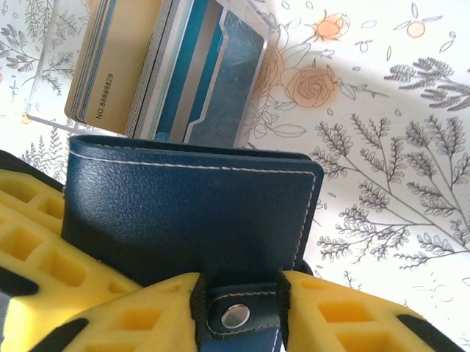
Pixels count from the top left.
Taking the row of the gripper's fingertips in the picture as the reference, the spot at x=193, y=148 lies above it.
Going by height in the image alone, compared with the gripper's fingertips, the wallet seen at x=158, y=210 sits higher.
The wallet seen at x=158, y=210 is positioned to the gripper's left.
